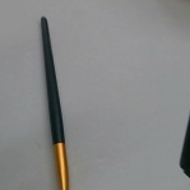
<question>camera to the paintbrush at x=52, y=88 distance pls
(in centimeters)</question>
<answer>Roughly 19.4 cm</answer>
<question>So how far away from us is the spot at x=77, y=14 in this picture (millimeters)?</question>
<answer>Roughly 245 mm</answer>
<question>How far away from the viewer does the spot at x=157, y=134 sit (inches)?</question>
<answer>Roughly 8.0 in</answer>
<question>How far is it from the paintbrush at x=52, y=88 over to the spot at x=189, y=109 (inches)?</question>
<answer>Roughly 4.0 in</answer>
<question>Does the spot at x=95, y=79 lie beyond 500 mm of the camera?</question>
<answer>Nope</answer>
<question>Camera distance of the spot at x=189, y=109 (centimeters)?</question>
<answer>Roughly 22.2 cm</answer>
